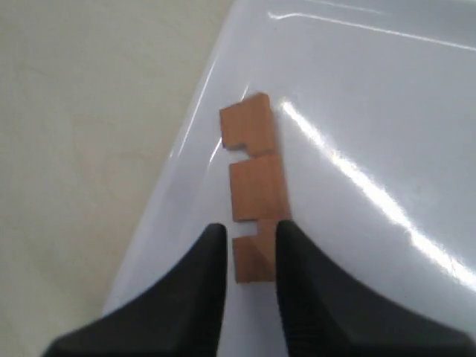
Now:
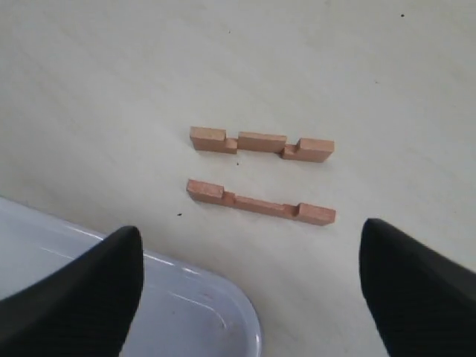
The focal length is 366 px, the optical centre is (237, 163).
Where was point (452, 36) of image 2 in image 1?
out of view
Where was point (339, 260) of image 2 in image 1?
out of view
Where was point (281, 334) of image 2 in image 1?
out of view
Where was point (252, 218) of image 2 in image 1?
out of view
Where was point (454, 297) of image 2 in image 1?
on the gripper
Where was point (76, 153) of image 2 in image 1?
out of view
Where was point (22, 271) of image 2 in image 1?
[378, 64]
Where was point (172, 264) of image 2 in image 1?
out of view
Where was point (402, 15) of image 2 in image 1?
out of view
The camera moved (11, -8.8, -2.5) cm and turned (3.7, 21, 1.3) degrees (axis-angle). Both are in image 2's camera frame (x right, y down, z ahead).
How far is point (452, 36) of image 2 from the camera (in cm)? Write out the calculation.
Match in image 1: out of view, so can't triangulate
Depth by eye ~ 23.8 cm
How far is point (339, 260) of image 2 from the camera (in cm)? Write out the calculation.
Match in image 1: out of view, so can't triangulate
Depth by eye ~ 20.0 cm
